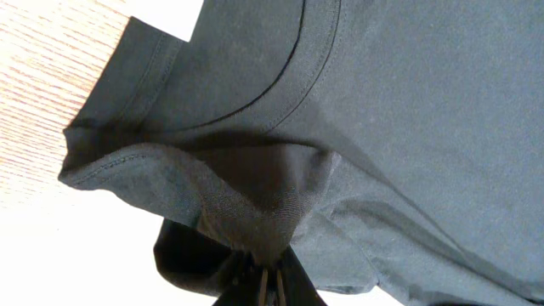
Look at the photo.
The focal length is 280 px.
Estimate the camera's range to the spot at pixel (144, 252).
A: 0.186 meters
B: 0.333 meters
A
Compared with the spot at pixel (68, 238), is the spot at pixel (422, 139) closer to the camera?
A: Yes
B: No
B
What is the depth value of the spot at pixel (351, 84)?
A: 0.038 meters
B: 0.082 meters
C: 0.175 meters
C
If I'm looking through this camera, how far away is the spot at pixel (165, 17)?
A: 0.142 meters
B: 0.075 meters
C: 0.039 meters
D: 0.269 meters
A
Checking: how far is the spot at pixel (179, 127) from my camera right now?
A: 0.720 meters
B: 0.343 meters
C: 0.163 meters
C
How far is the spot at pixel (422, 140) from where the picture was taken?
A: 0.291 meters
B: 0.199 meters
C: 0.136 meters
B
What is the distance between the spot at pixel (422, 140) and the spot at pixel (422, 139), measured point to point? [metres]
0.001 meters
